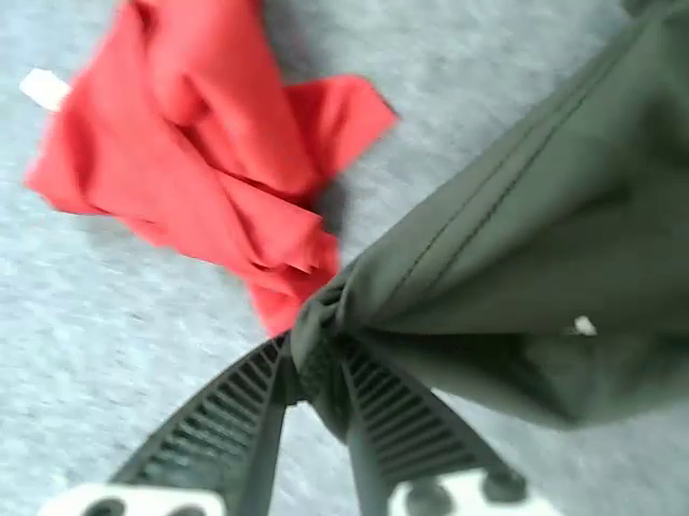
- Which of these is closer to the viewer: pixel [125, 195] or the crumpled red shirt near [206, 162]?
- The crumpled red shirt near [206, 162]
- Pixel [194, 120] — depth (centimetres)?
- 19.9 centimetres
- How far is pixel [426, 114] from where the picture was taken (centimetres)?
- 23.1 centimetres
- Is it pixel [84, 225] or pixel [253, 292] that's farther from the camera?
- Pixel [84, 225]
- Determine the distance from the crumpled red shirt near [206, 162] to pixel [199, 197]. (Unit: centimetres)
- 1.5 centimetres
- pixel [199, 197] or pixel [156, 367] nearer to camera
- Pixel [199, 197]
